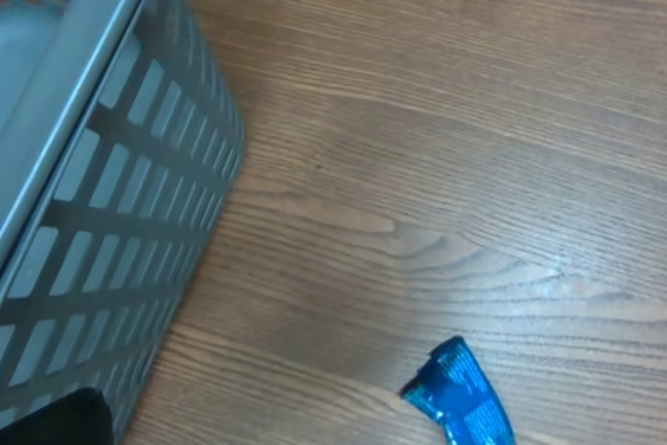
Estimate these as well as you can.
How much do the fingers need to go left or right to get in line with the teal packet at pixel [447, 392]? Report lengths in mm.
Seen from the wrist camera, the teal packet is offset from the fingertips by 41 mm to the right.

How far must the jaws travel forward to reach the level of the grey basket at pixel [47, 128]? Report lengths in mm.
Along the tool axis, the grey basket sits beyond the tool tip by 77 mm.

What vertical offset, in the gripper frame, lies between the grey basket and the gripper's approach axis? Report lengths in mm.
Aligning the fingers with the grey basket, as seen in the wrist camera, takes a vertical move of 31 mm up.

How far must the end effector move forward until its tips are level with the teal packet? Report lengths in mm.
Measured along the approach axis, the fingertips are short of the teal packet by 220 mm.

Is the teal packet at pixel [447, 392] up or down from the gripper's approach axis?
To aim directly at the teal packet at pixel [447, 392], the end effector must shift, in its own frame, down.

